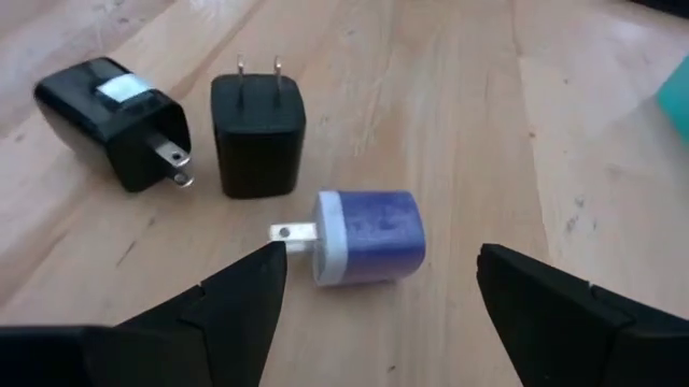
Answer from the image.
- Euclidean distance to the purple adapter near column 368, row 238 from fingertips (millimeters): 7
